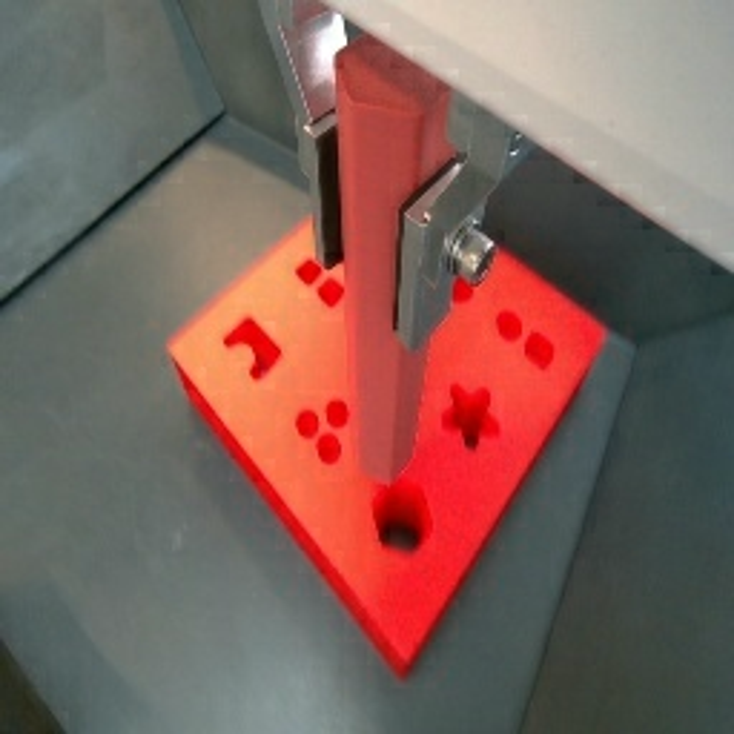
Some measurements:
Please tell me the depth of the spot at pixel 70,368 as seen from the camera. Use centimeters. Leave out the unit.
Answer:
38.1
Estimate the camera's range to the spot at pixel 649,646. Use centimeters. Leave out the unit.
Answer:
23.5
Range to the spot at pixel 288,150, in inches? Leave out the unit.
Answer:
20.3
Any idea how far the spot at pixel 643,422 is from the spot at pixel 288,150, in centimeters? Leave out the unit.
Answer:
41.0
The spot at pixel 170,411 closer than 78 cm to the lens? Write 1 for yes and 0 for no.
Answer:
1
